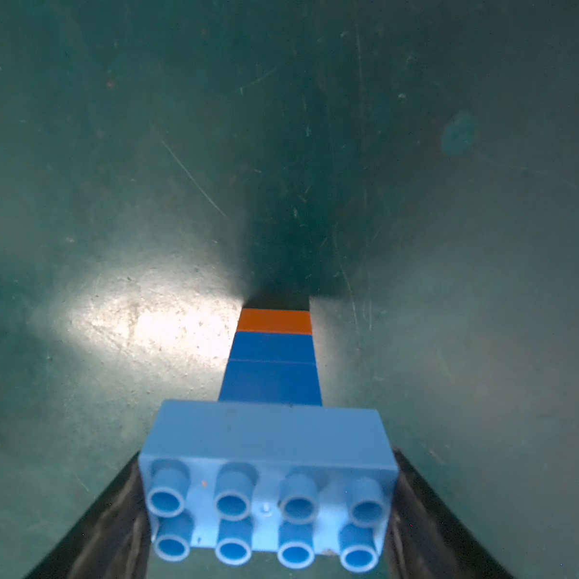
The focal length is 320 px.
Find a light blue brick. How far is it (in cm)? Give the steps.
Position in the image: (226, 443)
Opposite edges: (142, 477), (392, 492)
Apparent span = √((392 - 142)² + (492 - 477)²) = 250 px
Physical span ≈ 5.9 cm
Depth = focal length · physical span / apparent span = 320 · 5.9 / 250 = 7.6 cm
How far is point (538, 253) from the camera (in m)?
0.136
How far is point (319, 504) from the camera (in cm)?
7.8
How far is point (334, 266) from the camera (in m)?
0.143
